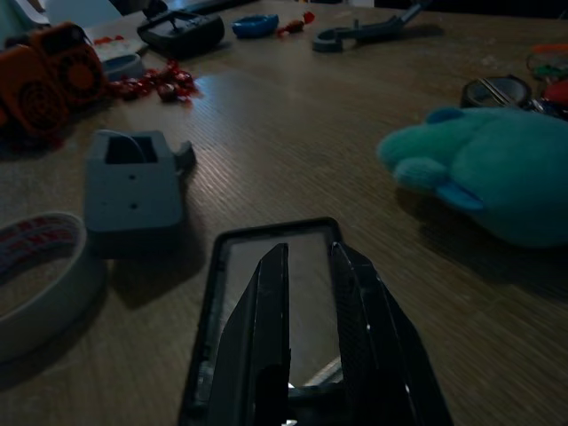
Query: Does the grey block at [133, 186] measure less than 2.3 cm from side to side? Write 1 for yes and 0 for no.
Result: 0
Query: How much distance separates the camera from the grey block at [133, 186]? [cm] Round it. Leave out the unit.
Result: 18
